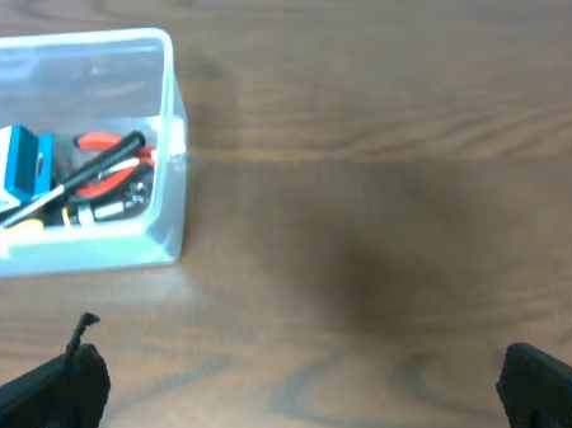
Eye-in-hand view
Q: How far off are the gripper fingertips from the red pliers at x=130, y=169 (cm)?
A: 33.4 centimetres
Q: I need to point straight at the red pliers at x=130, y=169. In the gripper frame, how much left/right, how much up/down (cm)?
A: 15.8 centimetres left and 3.7 centimetres down
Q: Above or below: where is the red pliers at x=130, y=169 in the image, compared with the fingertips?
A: above
